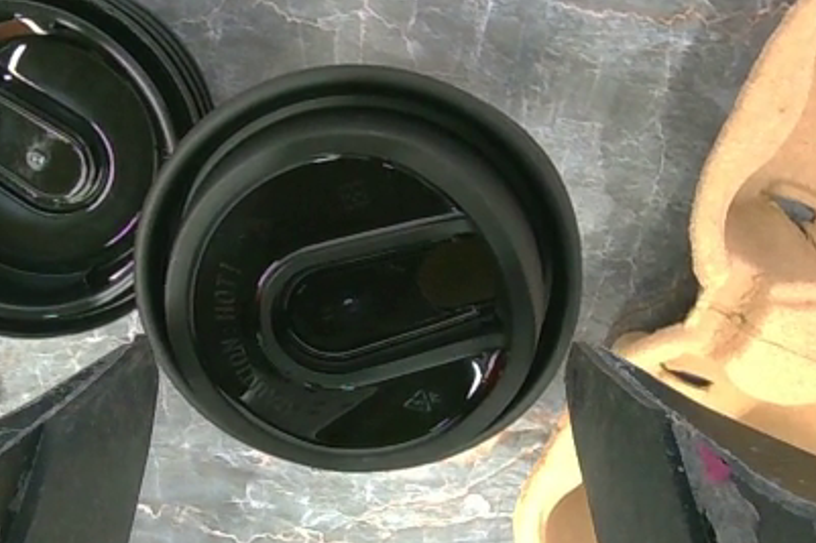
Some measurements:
Give the lateral move that would center the gripper on the black lid at (11, 110). [metres] Count right as positive.
-0.089
Forward gap along the gripper's axis between gripper tips and the black lid at (11, 110)? [metres]
0.079
